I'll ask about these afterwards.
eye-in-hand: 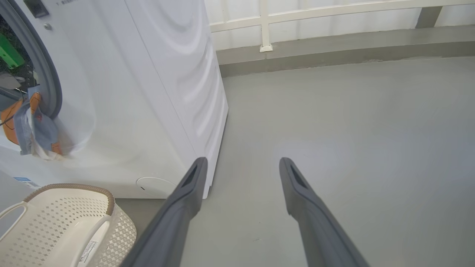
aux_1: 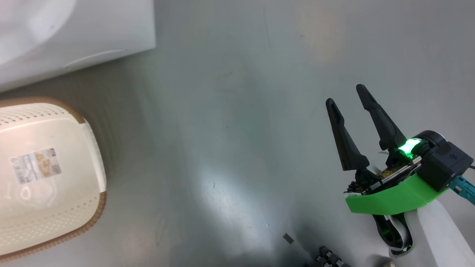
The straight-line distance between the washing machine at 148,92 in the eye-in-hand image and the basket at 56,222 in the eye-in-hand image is nineteen inches.
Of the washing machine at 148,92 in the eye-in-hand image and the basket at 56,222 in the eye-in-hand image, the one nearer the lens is the washing machine.
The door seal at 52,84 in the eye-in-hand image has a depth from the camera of ten inches.
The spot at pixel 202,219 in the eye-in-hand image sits seventeen inches from the camera.
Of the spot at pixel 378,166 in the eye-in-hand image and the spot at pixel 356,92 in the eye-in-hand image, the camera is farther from the spot at pixel 356,92 in the eye-in-hand image.
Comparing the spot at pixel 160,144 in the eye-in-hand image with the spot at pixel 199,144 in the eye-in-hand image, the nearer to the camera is the spot at pixel 160,144 in the eye-in-hand image.
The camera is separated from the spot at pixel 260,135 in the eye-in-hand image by twenty-four inches.
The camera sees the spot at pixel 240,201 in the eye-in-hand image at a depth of eighteen inches.
